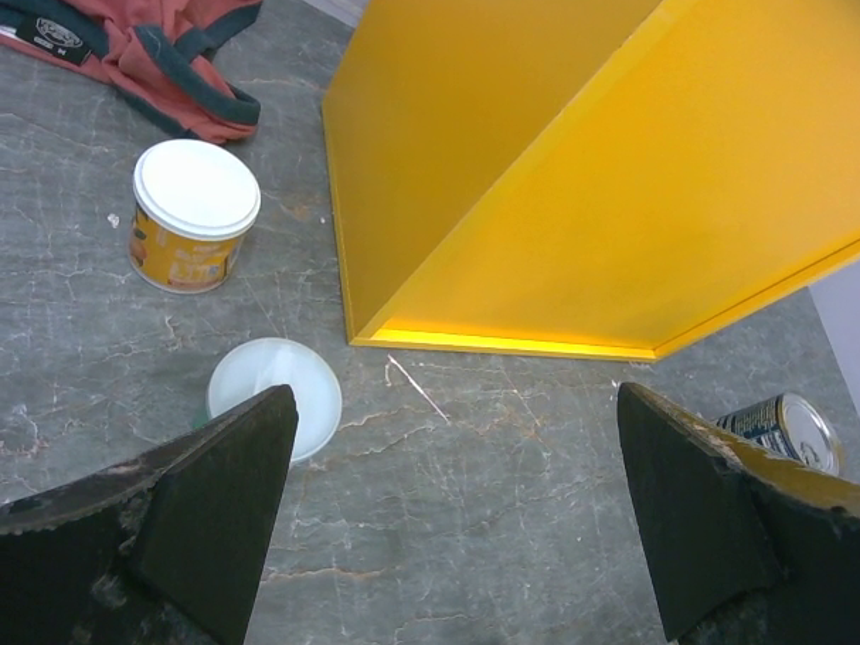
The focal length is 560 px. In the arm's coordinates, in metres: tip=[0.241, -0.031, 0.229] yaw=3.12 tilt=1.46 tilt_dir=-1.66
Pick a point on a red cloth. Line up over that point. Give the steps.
Red cloth: pixel (159, 24)
Spot straight below the gripper: (253, 538)
Error right in the picture ≈ -0.133 m
Error up in the picture ≈ 0.297 m
Picture right, in the arm's axes = (cos(yaw), sin(yaw)) = (cos(3.12), sin(3.12)) = (-1.000, 0.022)
Picture up, in the arm's axes = (-sin(yaw), cos(yaw)) = (-0.022, -1.000)
Move = error right · picture right + error up · picture up = -0.133 · (-1.000, 0.022) + 0.297 · (-0.022, -1.000) = (0.126, -0.300) m
Target = tip + move = (0.241, -0.031) + (0.126, -0.300) = (0.367, -0.331) m
Distance to move = √(0.126² + (-0.300)²) = 0.325 m
Already lined up (within 0.02 m)? 0.325 ≥ 0.02, so no
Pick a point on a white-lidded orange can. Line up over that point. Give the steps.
White-lidded orange can: pixel (196, 193)
Spot straight below the gripper: (253, 538)
Error right in the picture ≈ -0.080 m
Error up in the picture ≈ 0.162 m
Picture right, in the arm's axes = (cos(yaw), sin(yaw)) = (cos(3.12), sin(3.12)) = (-1.000, 0.022)
Picture up, in the arm's axes = (-sin(yaw), cos(yaw)) = (-0.022, -1.000)
Move = error right · picture right + error up · picture up = -0.080 · (-1.000, 0.022) + 0.162 · (-0.022, -1.000) = (0.076, -0.164) m
Target = tip + move = (0.241, -0.031) + (0.076, -0.164) = (0.317, -0.195) m
Distance to move = √(0.076² + (-0.164)²) = 0.181 m
Already lined up (within 0.02 m)? 0.181 ≥ 0.02, so no
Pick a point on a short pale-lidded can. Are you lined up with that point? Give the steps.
Short pale-lidded can: pixel (785, 424)
Spot straight below the gripper: (253, 538)
Error right in the picture ≈ 0.395 m
Error up in the picture ≈ 0.109 m
Picture right, in the arm's axes = (cos(yaw), sin(yaw)) = (cos(3.12), sin(3.12)) = (-1.000, 0.022)
Picture up, in the arm's axes = (-sin(yaw), cos(yaw)) = (-0.022, -1.000)
Move = error right · picture right + error up · picture up = 0.395 · (-1.000, 0.022) + 0.109 · (-0.022, -1.000) = (-0.397, -0.100) m
Target = tip + move = (0.241, -0.031) + (-0.397, -0.100) = (-0.156, -0.131) m
Distance to move = √((-0.397)² + (-0.100)²) = 0.409 m
Lined up (within 0.02 m)? 0.409 ≥ 0.02, so no
